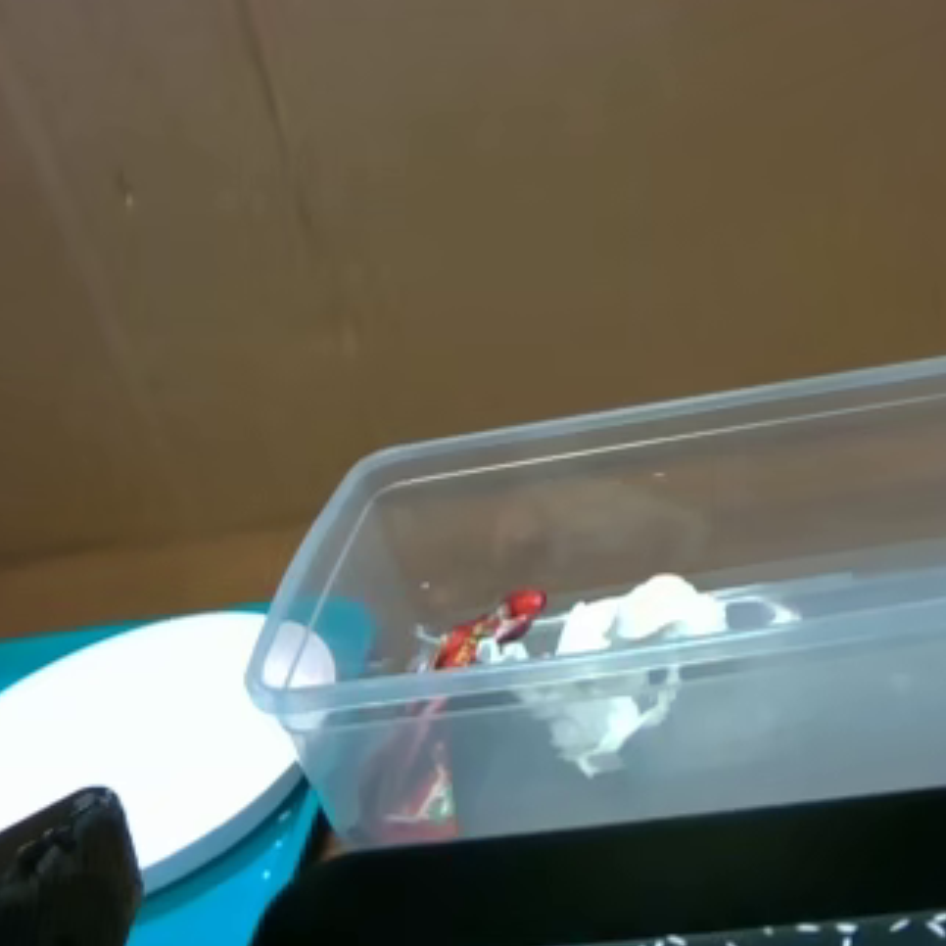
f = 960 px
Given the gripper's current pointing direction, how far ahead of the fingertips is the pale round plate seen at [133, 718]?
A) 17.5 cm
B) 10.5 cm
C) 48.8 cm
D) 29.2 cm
D) 29.2 cm
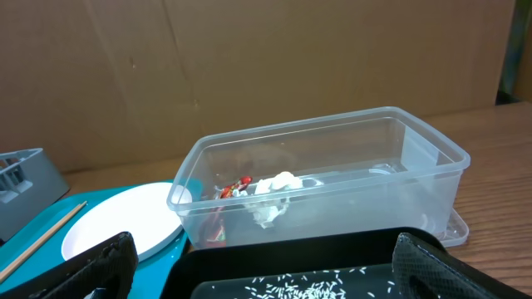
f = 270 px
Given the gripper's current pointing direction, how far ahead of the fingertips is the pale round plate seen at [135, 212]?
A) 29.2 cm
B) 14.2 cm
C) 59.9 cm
A) 29.2 cm
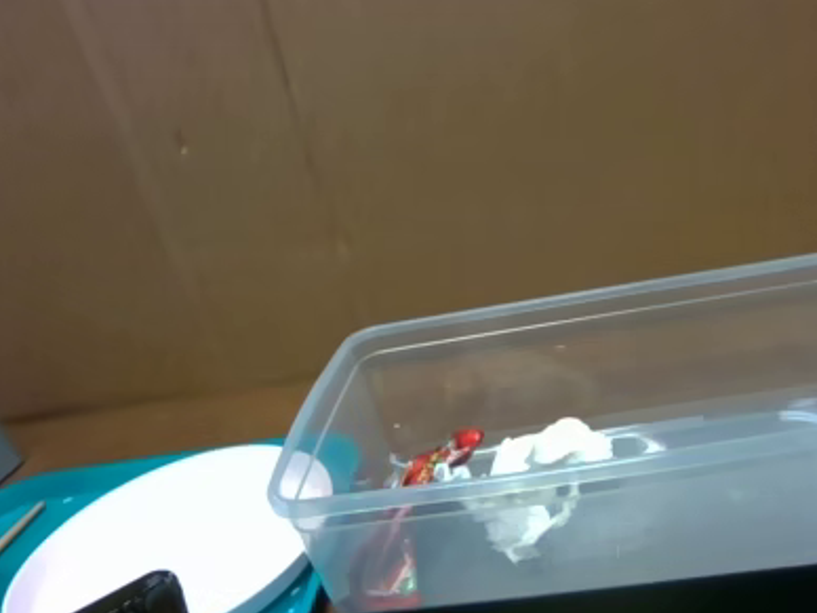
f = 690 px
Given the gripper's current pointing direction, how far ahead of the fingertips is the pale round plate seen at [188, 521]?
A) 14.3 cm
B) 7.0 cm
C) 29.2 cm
C) 29.2 cm
